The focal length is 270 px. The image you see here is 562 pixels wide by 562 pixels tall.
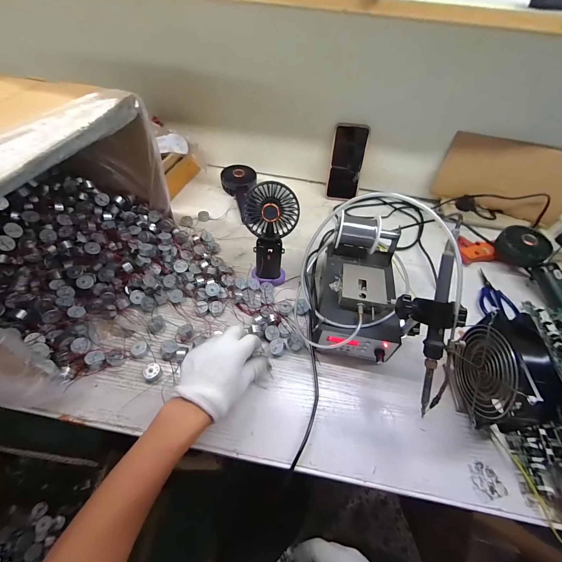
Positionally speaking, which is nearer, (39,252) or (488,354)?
(488,354)

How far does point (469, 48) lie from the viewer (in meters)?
0.552

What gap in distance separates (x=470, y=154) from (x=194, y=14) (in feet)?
2.398

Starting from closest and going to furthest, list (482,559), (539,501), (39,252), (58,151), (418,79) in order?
1. (58,151)
2. (539,501)
3. (39,252)
4. (418,79)
5. (482,559)

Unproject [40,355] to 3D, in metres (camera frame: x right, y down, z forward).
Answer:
(-0.314, 0.097, 0.359)

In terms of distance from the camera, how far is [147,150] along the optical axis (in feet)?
1.465

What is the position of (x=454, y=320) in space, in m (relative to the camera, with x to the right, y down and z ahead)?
(0.196, 0.044, 0.313)

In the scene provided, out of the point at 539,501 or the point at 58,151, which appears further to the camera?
the point at 539,501

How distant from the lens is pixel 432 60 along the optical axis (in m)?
0.586

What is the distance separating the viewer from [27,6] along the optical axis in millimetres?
522

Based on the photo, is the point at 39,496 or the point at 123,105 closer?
the point at 123,105

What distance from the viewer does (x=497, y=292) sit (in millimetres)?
528

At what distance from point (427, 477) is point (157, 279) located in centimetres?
48.5

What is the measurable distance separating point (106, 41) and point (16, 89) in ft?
1.268

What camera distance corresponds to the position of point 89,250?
0.465 metres

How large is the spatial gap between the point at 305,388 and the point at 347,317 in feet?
0.392

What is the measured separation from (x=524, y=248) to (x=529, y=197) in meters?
0.151

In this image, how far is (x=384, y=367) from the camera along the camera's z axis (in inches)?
16.70

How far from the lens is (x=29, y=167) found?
26.9 cm

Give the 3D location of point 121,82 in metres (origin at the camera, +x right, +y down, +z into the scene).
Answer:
(-0.409, -0.511, 0.690)

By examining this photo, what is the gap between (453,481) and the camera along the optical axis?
34.4 centimetres

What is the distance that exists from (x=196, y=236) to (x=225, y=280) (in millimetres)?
130

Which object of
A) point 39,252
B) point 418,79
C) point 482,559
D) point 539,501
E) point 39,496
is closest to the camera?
point 539,501
